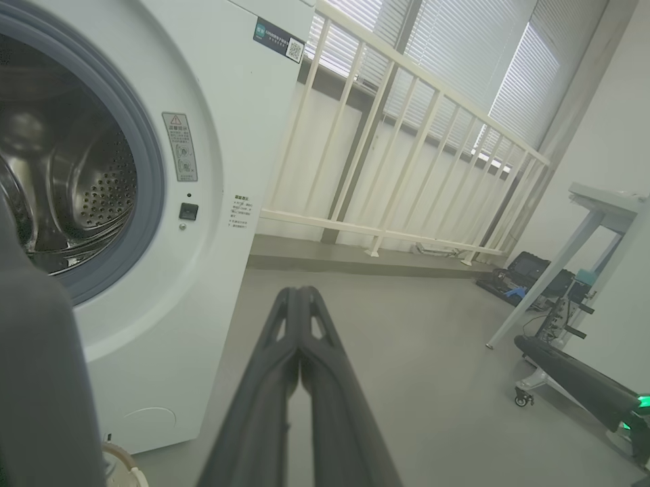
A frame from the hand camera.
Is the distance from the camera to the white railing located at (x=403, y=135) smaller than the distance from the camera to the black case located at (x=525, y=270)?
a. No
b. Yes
b.
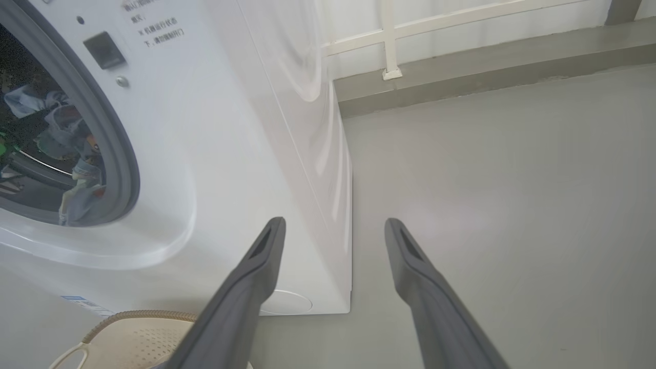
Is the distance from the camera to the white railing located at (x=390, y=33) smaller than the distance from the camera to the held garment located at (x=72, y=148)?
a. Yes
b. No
b.
